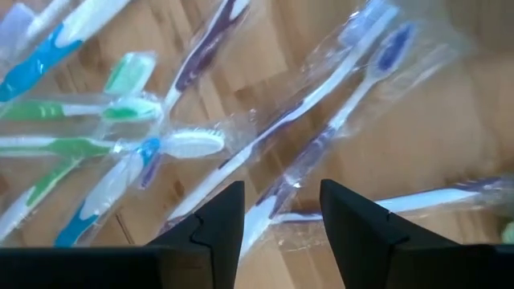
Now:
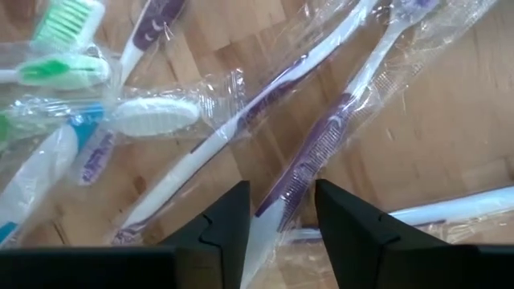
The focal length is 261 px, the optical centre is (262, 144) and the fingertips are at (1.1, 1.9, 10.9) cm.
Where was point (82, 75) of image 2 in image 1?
[144, 116]
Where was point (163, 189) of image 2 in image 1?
[197, 194]
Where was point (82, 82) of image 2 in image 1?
[143, 119]
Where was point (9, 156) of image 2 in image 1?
[88, 168]
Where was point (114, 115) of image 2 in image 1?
[166, 143]
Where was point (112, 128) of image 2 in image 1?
[162, 150]
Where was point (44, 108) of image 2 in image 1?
[119, 139]
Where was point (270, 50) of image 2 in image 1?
[276, 93]
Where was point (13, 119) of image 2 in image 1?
[94, 143]
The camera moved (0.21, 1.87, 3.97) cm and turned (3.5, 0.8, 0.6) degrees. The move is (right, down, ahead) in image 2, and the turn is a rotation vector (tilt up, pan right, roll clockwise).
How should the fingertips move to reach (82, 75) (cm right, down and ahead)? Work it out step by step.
Same point in image 1: (144, 116)
Lens distortion: small
Without the rotation = (144, 116) rotated by (-3.5, -0.8, -0.6) degrees = (140, 133)
Disparity in x = 140 − 82 = 58 px
Pixels from centre = 140 − 262 = -122 px
Depth = (focal length × move right − pixels from centre × move ahead) ÷ disparity = (261 × 0.21 − (-122) × 3.97) ÷ 58 = (54.81 − (-484.34)) ÷ 58 = 539.15 ÷ 58 = 9.3 cm
Right of the camera = (x − centre x) × depth ÷ focal length = (82 − 262) × 9.3 ÷ 261 = -6.4 cm
Down from the camera = (y − centre y) × depth ÷ focal length = (75 − 144) × 9.3 ÷ 261 = -2.5 cm
From the fingertips = (right, down, depth) − fingertips = (-6.4, -2.5, 9.3) − (1.1, 1.9, 10.9) = (-7.5, -4.4, -1.6) cm
Is that point where the fingertips would close? no
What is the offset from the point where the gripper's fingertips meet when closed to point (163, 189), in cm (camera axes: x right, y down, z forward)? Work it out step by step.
Same point in image 1: (197, 194)
Lens distortion: small
Without the rotation = (197, 194) rotated by (-3.5, -0.8, -0.6) degrees = (193, 212)
Disparity in x = 193 − 163 = 30 px
Pixels from centre = 193 − 262 = -69 px
Depth = (focal length × move right − pixels from centre × move ahead) ÷ disparity = (261 × 0.21 − (-69) × 3.97) ÷ 30 = (54.81 − (-273.93)) ÷ 30 = 328.74 ÷ 30 = 11.0 cm
Right of the camera = (x − centre x) × depth ÷ focal length = (163 − 262) × 11.0 ÷ 261 = -4.2 cm
Down from the camera = (y − centre y) × depth ÷ focal length = (189 − 144) × 11.0 ÷ 261 = 1.9 cm
From the fingertips = (right, down, depth) − fingertips = (-4.2, 1.9, 11.0) − (1.1, 1.9, 10.9) = (-5.3, 0.0, 0.1) cm
Is that point where the fingertips would close? no
